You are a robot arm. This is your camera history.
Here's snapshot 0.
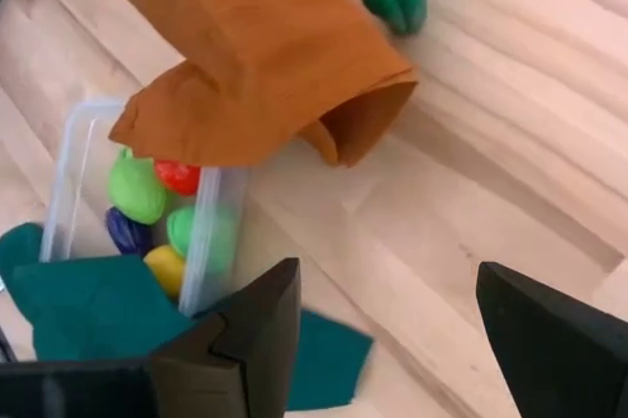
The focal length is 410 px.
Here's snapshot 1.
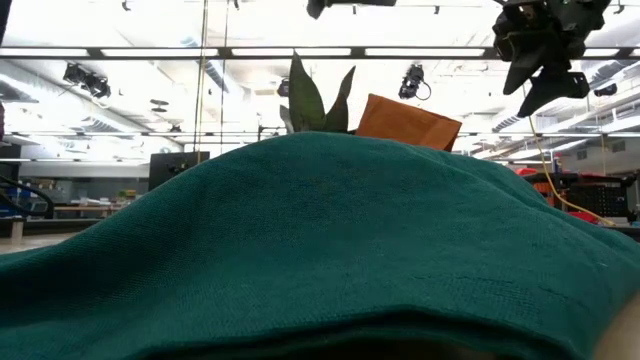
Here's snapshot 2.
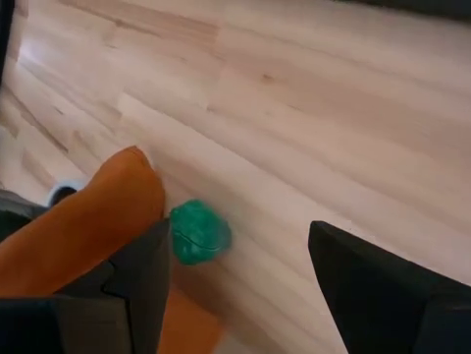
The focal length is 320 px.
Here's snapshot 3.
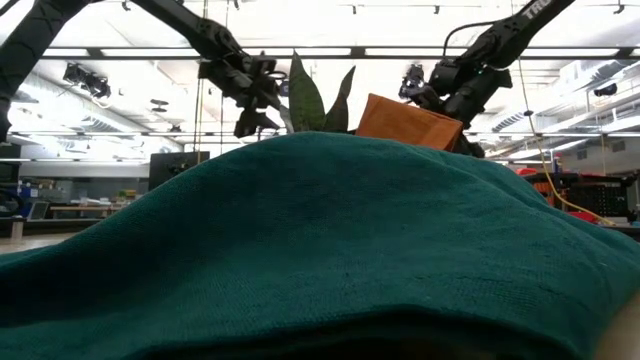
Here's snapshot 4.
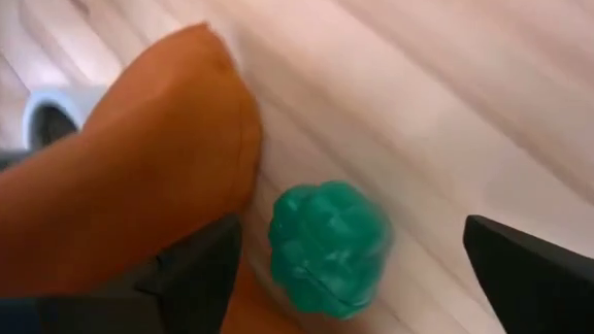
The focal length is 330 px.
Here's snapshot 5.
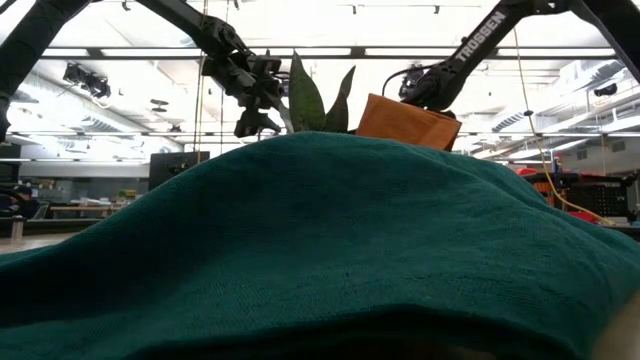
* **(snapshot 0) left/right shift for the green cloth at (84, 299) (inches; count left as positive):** 8.4
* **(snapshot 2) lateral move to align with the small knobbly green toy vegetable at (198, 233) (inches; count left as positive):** 0.8
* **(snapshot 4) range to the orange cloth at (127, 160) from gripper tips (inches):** 3.1
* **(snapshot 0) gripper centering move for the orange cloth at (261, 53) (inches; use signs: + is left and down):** 1.7, -2.2
